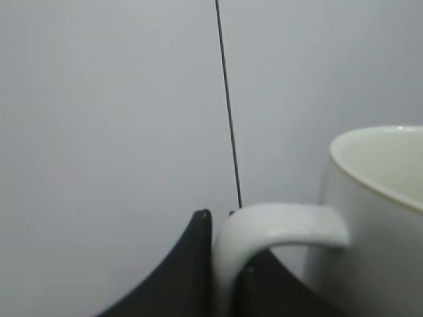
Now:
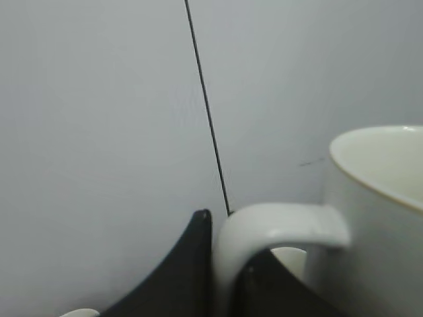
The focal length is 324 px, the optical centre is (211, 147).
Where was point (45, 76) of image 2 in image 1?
[69, 101]
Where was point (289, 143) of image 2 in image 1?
[312, 187]
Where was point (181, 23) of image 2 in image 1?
[209, 58]
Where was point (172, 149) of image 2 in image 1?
[189, 184]
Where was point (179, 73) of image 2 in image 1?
[203, 107]
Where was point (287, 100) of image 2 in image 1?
[310, 141]
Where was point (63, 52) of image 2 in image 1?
[90, 79]
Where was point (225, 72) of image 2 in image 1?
[248, 110]
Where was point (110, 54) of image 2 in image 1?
[136, 84]
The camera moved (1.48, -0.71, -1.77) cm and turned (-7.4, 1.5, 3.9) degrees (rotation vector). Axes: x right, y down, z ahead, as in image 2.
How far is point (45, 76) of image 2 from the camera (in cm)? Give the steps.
In image 1: (69, 101)
Lens distortion: small
Corrected for the turn = (69, 101) rotated by (7.4, -1.5, -3.9) degrees = (51, 67)
Disparity in y = 67 - 76 = -9 px, too small to triangulate
Depth ≈ 38.7 cm
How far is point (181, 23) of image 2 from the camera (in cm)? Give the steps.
In image 1: (209, 58)
Lens distortion: small
Corrected for the turn = (209, 58) rotated by (7.4, -1.5, -3.9) degrees = (192, 12)
Disparity in x = 192 - 181 = 11 px
Pixels from centre = 192 - 211 = -19 px
Depth = (focal length * move right - pixels from centre * move ahead) / disparity = (324 * 1.48 - (-19) * (-1.77)) / 11 = (479.52 - 33.63) / 11 = 445.89 / 11 = 40.5 cm
